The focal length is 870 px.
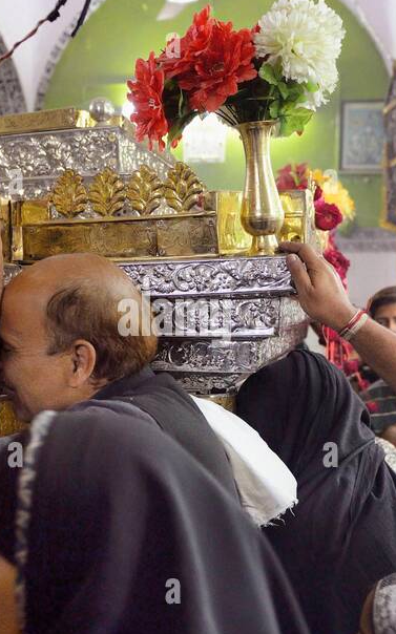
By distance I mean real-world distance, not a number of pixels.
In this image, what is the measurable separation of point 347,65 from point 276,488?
31.4ft

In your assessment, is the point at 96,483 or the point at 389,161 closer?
the point at 96,483

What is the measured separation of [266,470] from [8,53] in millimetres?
771

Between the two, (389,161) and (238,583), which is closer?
(238,583)

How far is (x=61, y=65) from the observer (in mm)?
10343

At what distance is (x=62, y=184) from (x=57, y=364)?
0.53 metres

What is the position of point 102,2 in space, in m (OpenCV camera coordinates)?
(-1.13, -3.69, 10.46)

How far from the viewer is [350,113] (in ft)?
33.1

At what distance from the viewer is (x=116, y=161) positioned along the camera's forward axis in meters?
1.99

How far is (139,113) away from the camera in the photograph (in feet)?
5.43

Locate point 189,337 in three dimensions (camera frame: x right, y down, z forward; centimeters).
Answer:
(-2, 4, 156)

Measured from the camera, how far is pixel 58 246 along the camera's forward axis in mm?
1595

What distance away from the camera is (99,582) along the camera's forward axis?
765mm

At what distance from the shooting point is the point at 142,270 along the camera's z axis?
151 cm

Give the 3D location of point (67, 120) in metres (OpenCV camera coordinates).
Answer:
(-0.29, -0.44, 1.98)

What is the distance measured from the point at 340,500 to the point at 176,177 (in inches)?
25.8

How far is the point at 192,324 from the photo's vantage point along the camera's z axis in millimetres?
1525

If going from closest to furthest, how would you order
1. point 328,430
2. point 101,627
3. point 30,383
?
point 101,627
point 30,383
point 328,430

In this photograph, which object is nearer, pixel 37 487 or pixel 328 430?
pixel 37 487

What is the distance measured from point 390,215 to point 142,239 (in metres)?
5.74

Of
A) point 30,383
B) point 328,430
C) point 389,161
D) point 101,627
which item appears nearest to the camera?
point 101,627

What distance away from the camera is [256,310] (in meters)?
1.52

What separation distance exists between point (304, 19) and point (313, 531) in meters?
0.85
